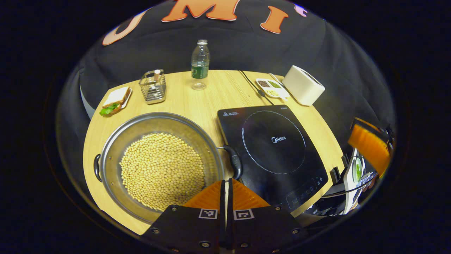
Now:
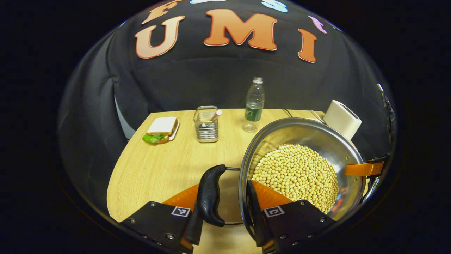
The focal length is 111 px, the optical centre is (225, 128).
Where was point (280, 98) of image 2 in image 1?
[236, 62]
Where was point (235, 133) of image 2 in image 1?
[183, 92]
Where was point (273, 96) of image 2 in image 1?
[230, 59]
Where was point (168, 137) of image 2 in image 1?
[120, 106]
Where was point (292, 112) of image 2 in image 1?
[248, 74]
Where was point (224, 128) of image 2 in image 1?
[173, 88]
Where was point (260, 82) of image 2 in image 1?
[205, 43]
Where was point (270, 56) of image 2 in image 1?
[228, 25]
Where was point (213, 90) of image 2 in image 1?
[166, 57]
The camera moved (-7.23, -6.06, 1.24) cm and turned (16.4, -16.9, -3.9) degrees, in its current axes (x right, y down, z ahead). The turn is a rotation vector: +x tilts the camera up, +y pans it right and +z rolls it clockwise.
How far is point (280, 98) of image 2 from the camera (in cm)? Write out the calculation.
Match in image 1: (236, 62)
Lens distortion: too large to triangulate
Depth by eye ≈ 62.4 cm
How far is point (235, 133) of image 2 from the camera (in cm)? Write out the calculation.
Match in image 1: (183, 92)
Lens distortion: too large to triangulate
Depth by eye ≈ 43.4 cm
